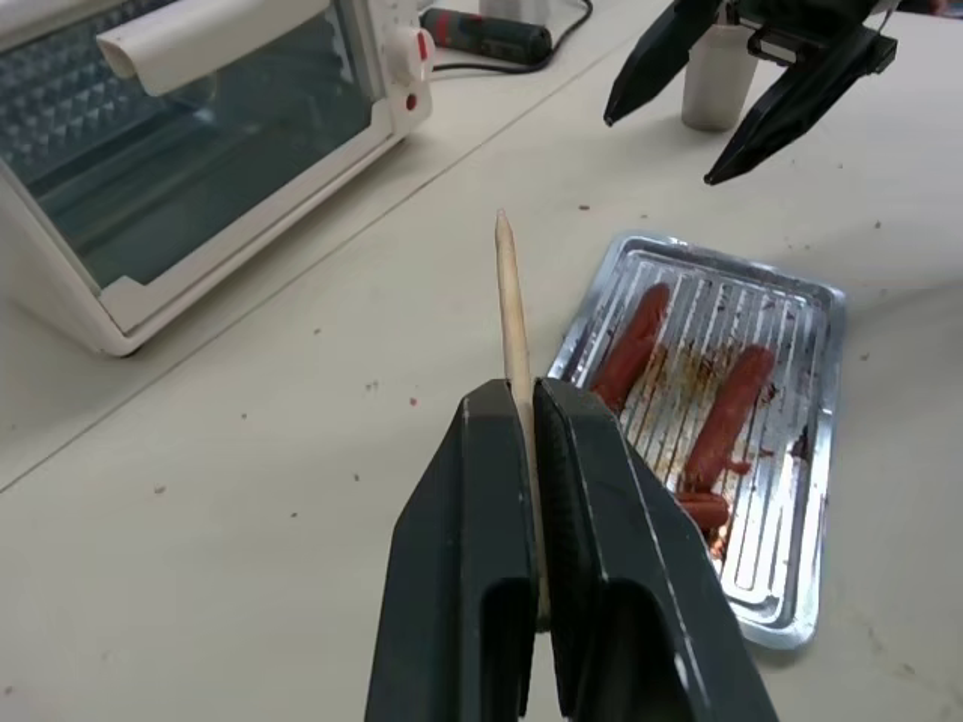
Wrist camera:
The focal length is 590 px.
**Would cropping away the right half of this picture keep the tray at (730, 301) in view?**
no

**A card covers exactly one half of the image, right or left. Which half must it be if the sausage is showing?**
left

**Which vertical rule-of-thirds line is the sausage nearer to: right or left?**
right

